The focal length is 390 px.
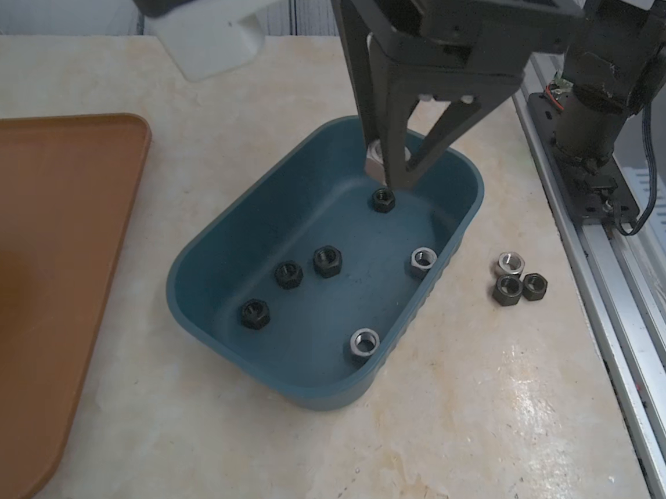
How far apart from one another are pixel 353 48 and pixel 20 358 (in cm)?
32.3

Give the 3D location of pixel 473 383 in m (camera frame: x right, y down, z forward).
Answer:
(0.108, 0.096, 0.277)

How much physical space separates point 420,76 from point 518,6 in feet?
0.12

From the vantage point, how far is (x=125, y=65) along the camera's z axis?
569 mm

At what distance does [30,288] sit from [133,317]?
92 mm

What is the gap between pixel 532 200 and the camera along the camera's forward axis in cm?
38.0

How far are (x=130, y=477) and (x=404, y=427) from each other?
185 millimetres

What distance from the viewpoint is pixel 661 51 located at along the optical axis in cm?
30.6

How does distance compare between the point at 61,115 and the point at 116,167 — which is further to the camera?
the point at 61,115

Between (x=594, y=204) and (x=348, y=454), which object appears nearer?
(x=348, y=454)

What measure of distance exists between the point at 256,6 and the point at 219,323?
24.5cm

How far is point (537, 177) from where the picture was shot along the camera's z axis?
0.40 m

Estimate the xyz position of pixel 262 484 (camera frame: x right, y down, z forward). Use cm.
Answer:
(-4.6, 14.7, 25.5)

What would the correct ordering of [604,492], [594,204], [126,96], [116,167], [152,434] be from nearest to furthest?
[604,492], [152,434], [594,204], [116,167], [126,96]

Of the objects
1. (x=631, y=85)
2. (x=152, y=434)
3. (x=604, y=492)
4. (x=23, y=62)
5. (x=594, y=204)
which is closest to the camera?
(x=604, y=492)

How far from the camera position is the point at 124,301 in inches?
14.03

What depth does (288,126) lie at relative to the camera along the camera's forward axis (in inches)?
18.74

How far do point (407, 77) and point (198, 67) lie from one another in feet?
0.22

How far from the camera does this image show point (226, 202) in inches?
16.34

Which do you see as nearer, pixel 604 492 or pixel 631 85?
pixel 604 492

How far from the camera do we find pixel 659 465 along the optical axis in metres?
0.22

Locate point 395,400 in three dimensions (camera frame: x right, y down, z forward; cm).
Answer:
(4.7, 10.6, 27.7)

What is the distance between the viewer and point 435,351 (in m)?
0.30
